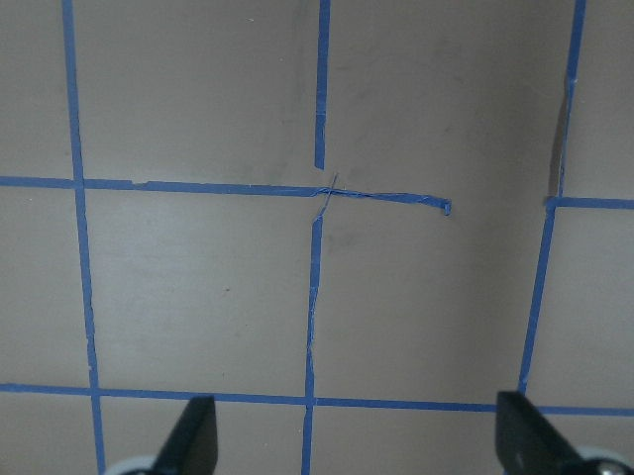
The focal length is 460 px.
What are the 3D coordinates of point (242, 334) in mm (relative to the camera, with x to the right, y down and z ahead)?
(-84, 106, 507)

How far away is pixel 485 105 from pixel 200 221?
30.7cm

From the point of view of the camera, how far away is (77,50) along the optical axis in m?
0.439

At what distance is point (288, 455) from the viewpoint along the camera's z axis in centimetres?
54.2

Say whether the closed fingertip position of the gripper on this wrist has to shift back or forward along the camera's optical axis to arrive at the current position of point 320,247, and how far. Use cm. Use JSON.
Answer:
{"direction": "forward", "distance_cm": 32.2}

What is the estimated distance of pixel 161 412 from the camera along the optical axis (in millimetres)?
531

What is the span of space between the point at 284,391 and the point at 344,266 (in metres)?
0.162

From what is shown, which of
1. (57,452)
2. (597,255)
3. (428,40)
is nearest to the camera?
(428,40)

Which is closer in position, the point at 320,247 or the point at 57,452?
the point at 320,247

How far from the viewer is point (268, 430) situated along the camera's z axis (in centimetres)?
53.4

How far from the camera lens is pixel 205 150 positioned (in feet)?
1.510

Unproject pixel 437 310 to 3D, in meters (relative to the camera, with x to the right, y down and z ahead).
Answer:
(0.128, 0.077, 0.496)

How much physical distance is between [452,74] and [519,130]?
87 millimetres

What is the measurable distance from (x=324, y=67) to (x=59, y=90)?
0.259 m

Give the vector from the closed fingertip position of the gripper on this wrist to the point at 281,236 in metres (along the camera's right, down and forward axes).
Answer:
(-0.050, -0.061, 0.319)

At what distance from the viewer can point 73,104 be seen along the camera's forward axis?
0.451m

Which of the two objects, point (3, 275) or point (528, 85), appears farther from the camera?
point (3, 275)

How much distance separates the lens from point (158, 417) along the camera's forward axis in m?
0.532

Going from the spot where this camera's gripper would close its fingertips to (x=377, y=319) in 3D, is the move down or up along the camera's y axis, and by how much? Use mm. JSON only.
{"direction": "down", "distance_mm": 29}

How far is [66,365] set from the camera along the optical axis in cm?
51.8

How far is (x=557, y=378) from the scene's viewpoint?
0.513 m

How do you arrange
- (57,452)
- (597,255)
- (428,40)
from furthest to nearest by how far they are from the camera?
(57,452) → (597,255) → (428,40)

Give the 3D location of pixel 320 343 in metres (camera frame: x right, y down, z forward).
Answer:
(0.002, 0.116, 0.507)

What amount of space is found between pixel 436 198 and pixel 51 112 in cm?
39.4

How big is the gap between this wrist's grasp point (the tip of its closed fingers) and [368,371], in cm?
36.8

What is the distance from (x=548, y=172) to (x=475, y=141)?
3.22 inches

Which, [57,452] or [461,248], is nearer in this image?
[461,248]
